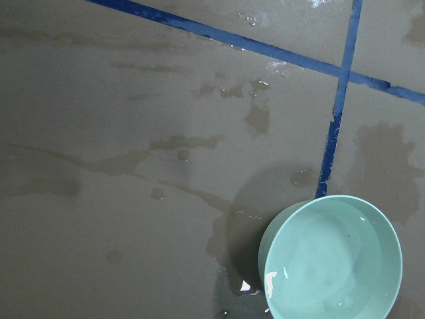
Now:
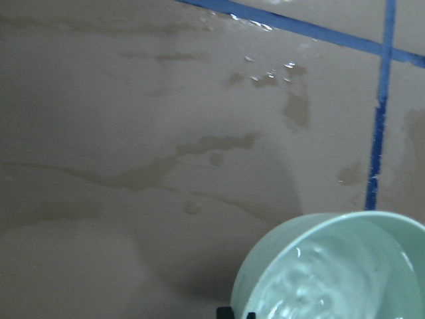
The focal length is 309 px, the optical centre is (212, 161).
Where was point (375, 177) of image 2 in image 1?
[325, 182]
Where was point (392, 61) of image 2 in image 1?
[349, 83]
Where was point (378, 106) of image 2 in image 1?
[333, 121]
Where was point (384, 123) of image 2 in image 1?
[337, 136]
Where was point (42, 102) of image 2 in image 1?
[46, 98]
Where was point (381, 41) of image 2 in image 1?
[340, 65]
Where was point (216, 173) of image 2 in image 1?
[183, 166]
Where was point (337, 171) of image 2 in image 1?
[290, 174]
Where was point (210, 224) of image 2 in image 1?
[175, 208]
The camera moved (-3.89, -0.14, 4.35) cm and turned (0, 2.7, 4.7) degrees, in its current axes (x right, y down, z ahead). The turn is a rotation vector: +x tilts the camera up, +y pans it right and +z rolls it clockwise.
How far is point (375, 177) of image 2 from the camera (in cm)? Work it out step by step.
In image 1: (325, 182)
Lens distortion: small
Corrected for the turn = (325, 182) rotated by (0, -2.7, -4.7) degrees = (310, 173)
Disparity in x = 310 − 375 = -65 px
Pixels from centre = 310 − 212 = 98 px
Depth = (focal length × move right − pixels from centre × move ahead) / disparity = (309 × (-3.89) − 98 × 4.35) / (-65) = (-1202.01 − 426.3) / (-65) = -1628.31 / (-65) = 25.1 cm
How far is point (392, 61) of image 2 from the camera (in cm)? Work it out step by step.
In image 1: (349, 83)
Lens distortion: small
Corrected for the turn = (349, 83) rotated by (0, -2.7, -4.7) degrees = (325, 74)
Disparity in x = 325 − 392 = -67 px
Pixels from centre = 325 − 212 = 113 px
Depth = (focal length × move right − pixels from centre × move ahead) / disparity = (309 × (-3.89) − 113 × 4.35) / (-67) = (-1202.01 − 491.55) / (-67) = -1693.56 / (-67) = 25.3 cm
